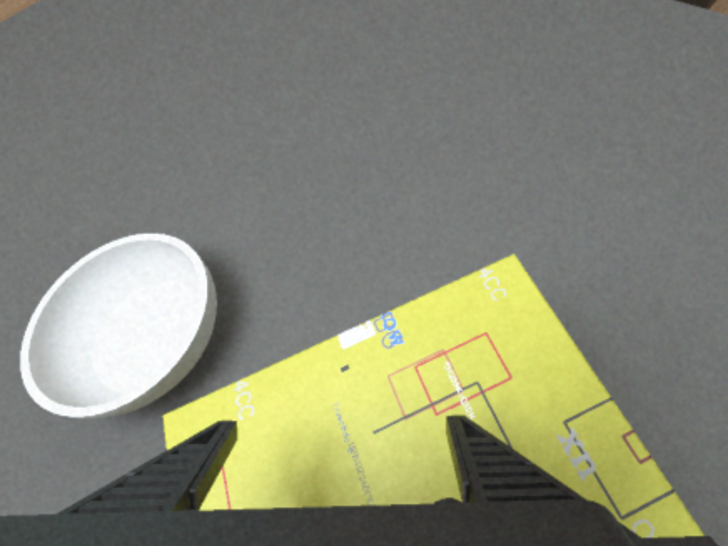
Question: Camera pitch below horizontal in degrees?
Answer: 60

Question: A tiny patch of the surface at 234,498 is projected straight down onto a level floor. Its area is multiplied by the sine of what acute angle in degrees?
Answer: 90

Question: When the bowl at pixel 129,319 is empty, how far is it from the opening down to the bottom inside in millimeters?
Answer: 27

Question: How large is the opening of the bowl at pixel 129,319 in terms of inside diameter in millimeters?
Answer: 88

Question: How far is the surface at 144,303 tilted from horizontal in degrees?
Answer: 0

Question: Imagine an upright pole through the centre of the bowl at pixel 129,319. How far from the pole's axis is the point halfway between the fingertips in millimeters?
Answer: 160

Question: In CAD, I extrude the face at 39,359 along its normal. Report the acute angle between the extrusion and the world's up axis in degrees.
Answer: 84

